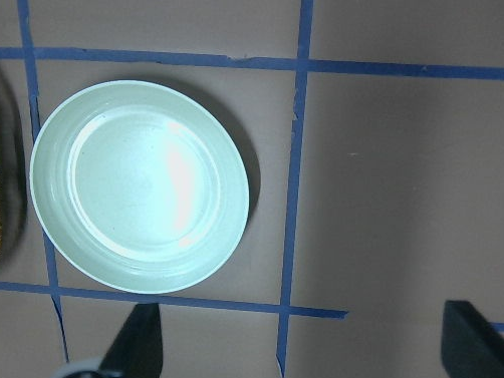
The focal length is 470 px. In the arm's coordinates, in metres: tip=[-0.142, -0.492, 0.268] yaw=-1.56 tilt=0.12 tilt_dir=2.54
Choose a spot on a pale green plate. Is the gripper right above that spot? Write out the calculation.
Pale green plate: at (140, 186)
Where the gripper would land: (306, 151)
Gap right in the image ≈ -0.154 m
Gap up in the image ≈ -0.032 m
Image right, in the arm's axes = (cos(yaw), sin(yaw)) = (cos(-1.56), sin(-1.56)) = (0.011, -1.000)
Image up, in the arm's axes = (-sin(yaw), cos(yaw)) = (1.000, 0.011)
Move = gap right × image right + gap up × image up = -0.154 × (0.011, -1.000) + (-0.032) × (1.000, 0.011) = (-0.034, 0.154) m
Target = tip + move = (-0.142, -0.492) + (-0.034, 0.154) = (-0.176, -0.338) m
Distance to move = √((-0.034)² + 0.154²) = 0.158 m
Lined up (within 0.02 m)? 0.158 ≥ 0.02, so no
